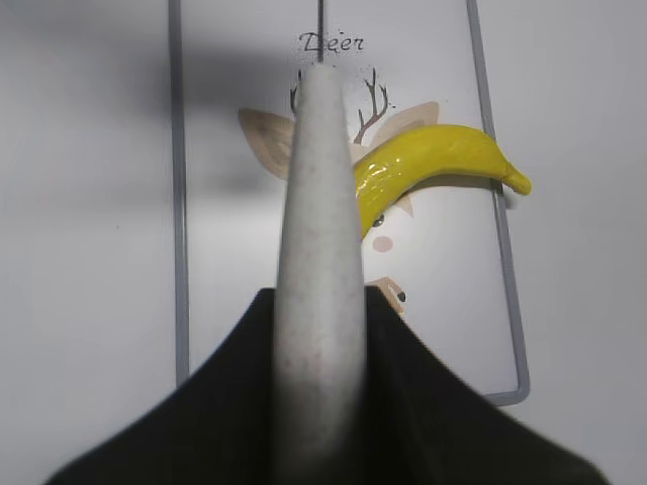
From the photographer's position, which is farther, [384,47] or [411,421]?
[384,47]

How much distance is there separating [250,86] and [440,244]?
17.0 centimetres

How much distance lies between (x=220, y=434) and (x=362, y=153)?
289mm

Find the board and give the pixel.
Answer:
(223,263)

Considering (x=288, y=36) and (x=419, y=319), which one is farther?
(x=288, y=36)

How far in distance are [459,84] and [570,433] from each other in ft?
0.807

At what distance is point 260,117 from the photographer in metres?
0.341

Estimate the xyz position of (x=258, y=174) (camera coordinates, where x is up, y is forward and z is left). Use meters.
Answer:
(0.034, 0.334, 0.045)

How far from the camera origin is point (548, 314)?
33.4cm

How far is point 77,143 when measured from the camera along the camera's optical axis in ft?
1.086

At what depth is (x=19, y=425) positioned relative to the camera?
11.74 inches

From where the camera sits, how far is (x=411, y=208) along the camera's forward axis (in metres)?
0.337

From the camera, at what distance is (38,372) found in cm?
30.4

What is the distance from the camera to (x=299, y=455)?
0.268 ft

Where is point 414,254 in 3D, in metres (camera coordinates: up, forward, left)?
(-0.020, 0.332, -0.060)

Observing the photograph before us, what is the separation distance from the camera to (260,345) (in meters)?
0.091

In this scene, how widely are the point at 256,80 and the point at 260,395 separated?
0.297 metres

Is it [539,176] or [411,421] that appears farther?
[539,176]
